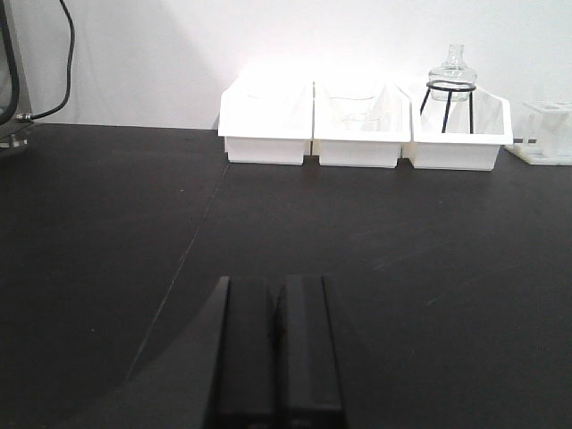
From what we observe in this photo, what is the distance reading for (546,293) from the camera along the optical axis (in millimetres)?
432

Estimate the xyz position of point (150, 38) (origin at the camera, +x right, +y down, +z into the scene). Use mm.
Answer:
(-246, -303, 875)

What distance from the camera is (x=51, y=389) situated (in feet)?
1.048

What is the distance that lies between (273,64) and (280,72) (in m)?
0.021

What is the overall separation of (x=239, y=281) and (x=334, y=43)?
0.819 metres

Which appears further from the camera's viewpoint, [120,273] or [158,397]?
[120,273]

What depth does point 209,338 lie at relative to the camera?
0.088m

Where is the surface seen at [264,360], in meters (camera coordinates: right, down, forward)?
(-0.002, 0.032, 0.085)

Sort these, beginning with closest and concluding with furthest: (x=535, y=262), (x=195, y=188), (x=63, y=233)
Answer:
(x=535, y=262) < (x=63, y=233) < (x=195, y=188)

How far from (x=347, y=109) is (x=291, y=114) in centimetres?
15.2

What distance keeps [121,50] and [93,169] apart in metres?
0.299

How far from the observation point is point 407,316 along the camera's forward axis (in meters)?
0.397

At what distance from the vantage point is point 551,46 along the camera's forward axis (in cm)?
84.0

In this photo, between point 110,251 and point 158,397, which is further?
point 110,251

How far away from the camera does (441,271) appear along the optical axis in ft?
1.523

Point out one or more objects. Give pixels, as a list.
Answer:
- wire stand (451, 80)

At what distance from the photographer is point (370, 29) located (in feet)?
2.768

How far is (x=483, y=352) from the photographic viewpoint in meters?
0.358
